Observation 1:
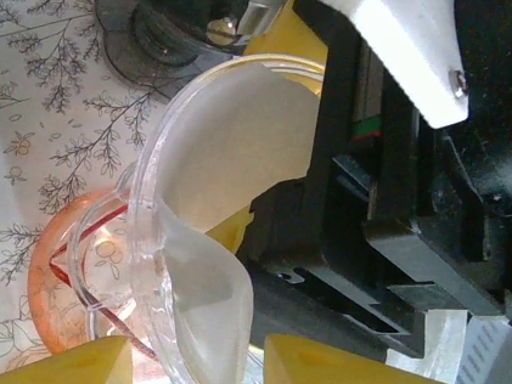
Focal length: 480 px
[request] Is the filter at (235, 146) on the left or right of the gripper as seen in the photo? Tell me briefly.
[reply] My answer: right.
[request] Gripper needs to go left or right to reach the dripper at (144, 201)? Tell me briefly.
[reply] From what I can see, left.
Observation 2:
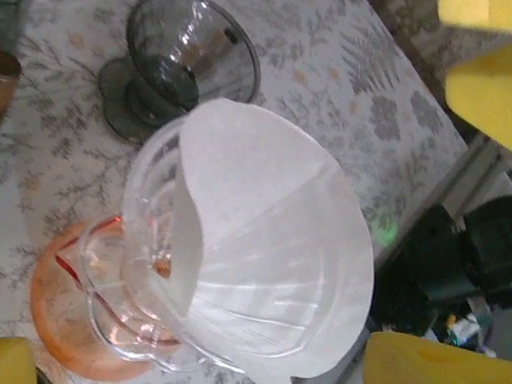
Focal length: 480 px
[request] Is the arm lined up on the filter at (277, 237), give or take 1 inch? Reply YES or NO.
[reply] NO
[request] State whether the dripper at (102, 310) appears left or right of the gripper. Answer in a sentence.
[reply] It's left for the dripper at (102, 310).
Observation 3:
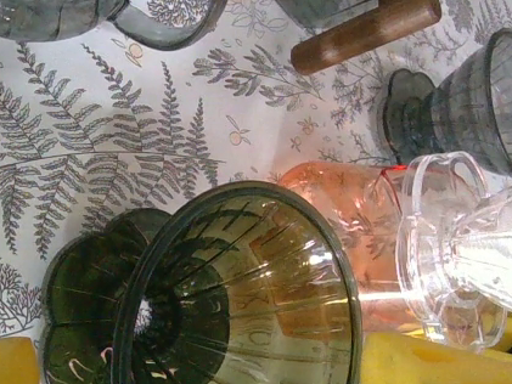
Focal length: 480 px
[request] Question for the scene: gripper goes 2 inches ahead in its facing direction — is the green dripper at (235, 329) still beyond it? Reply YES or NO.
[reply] YES
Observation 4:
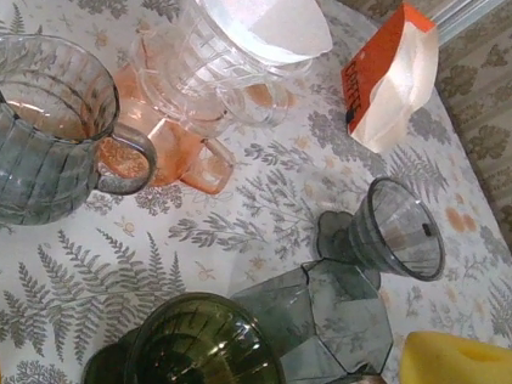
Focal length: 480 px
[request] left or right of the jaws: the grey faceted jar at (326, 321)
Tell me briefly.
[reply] Easy: right.
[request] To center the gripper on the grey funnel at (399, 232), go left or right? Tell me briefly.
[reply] Easy: right.
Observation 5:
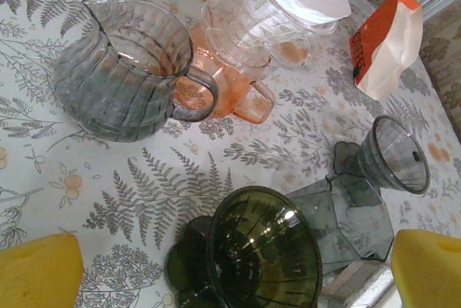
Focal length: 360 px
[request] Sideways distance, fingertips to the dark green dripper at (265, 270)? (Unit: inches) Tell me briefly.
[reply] Around 1.1 inches right.
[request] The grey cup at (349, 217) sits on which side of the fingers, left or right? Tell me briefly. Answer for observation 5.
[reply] Right, no doubt.
